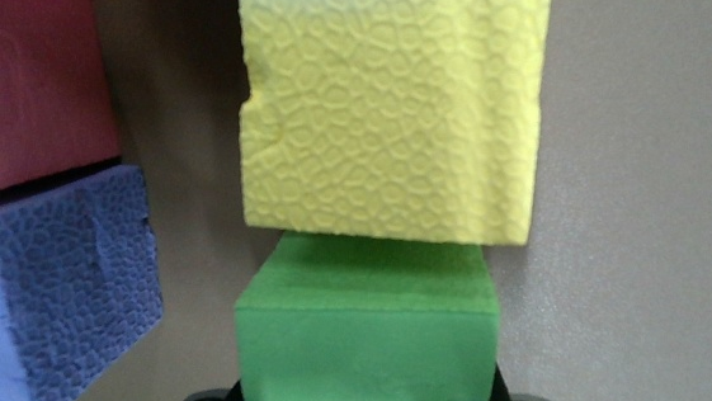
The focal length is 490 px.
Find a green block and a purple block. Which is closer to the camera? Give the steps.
Green block: at (364, 362), depth: about 11.1 cm
Purple block: at (71, 292), depth: about 13.6 cm
Compare the depths: 11.1 < 13.6
Closer: green block
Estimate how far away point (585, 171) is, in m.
0.155
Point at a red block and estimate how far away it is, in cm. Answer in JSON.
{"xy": [52, 76], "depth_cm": 13.3}
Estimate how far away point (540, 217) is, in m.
0.160
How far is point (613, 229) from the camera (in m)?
0.160
